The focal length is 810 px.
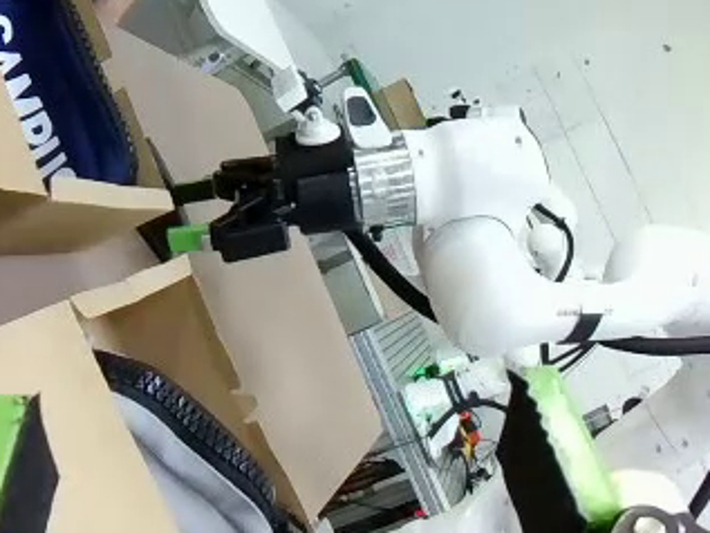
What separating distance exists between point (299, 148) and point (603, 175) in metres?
2.820

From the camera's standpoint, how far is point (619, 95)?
10.779ft

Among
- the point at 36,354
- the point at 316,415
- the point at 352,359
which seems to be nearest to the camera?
the point at 36,354

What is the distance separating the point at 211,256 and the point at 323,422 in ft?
0.867

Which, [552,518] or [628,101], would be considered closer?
[552,518]

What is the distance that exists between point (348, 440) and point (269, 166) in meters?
0.467

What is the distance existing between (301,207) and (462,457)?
6.743 ft

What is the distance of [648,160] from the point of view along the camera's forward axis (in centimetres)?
325.7

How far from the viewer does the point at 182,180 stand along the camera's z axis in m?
0.876

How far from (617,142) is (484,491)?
2511 millimetres

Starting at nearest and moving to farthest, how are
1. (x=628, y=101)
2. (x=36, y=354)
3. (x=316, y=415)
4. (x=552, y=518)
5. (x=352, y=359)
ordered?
(x=552, y=518) < (x=36, y=354) < (x=316, y=415) < (x=352, y=359) < (x=628, y=101)

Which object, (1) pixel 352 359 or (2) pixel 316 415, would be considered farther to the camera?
(1) pixel 352 359

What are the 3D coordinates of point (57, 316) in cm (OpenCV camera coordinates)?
(-14.8, 2.7, 38.8)

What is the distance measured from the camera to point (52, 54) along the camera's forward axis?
0.544 metres

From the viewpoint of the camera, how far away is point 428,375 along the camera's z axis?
2397mm

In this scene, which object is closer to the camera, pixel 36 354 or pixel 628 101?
pixel 36 354

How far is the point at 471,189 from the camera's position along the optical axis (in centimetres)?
70.8

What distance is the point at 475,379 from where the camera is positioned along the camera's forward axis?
2.453m

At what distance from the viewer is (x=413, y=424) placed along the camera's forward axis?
2.207m

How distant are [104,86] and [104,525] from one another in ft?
1.129

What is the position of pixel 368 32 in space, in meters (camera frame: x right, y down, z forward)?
(0.073, -1.022, 3.471)

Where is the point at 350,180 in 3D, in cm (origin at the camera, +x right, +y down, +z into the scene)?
(-0.3, -7.4, 69.9)

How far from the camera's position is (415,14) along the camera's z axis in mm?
3434
